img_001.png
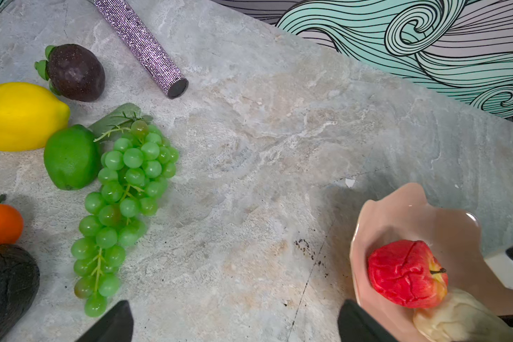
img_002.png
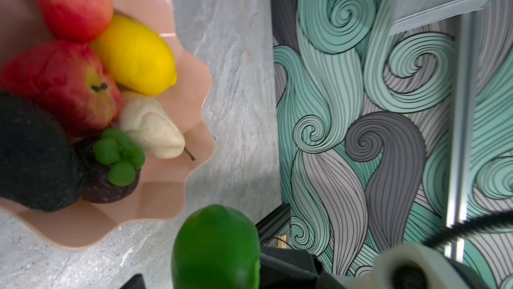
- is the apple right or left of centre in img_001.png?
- right
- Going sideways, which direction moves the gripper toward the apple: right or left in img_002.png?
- left
